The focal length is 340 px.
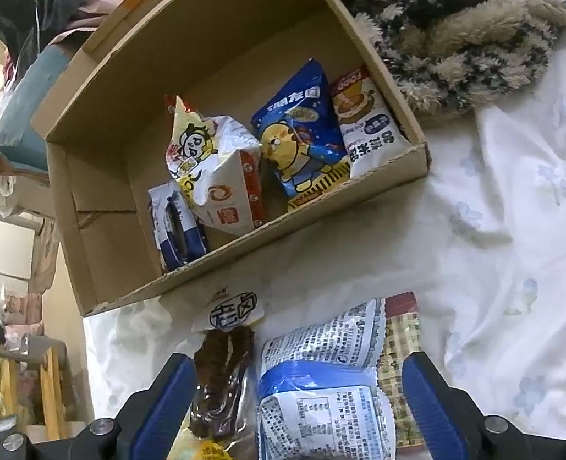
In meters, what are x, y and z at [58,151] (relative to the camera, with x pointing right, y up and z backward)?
(-0.223, 0.085, -0.278)

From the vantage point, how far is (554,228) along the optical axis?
15.1cm

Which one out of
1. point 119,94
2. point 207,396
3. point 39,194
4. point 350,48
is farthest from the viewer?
point 39,194

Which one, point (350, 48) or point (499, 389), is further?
point (350, 48)

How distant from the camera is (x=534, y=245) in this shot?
0.155 m

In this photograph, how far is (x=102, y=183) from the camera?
0.317m

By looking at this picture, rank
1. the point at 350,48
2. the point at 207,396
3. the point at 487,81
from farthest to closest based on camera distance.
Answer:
the point at 350,48, the point at 207,396, the point at 487,81

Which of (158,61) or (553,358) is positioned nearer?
(553,358)

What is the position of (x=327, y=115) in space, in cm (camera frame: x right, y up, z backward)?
(3.0, 8.1, -22.8)

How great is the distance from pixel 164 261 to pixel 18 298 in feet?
7.615

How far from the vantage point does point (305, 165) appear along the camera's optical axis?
22.8cm

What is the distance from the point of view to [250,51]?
0.284 meters

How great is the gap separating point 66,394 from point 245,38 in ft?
5.846

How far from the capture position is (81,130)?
0.284m

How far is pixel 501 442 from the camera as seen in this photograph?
0.181 ft

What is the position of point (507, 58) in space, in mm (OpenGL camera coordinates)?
(142, 117, -164)

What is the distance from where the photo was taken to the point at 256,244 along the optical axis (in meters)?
0.222

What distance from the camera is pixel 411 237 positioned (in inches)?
8.02

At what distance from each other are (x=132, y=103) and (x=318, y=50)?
0.585 feet

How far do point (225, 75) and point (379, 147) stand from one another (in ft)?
0.590

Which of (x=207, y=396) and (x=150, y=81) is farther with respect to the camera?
(x=150, y=81)

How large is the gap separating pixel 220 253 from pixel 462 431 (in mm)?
158

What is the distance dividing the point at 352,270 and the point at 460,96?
0.137m
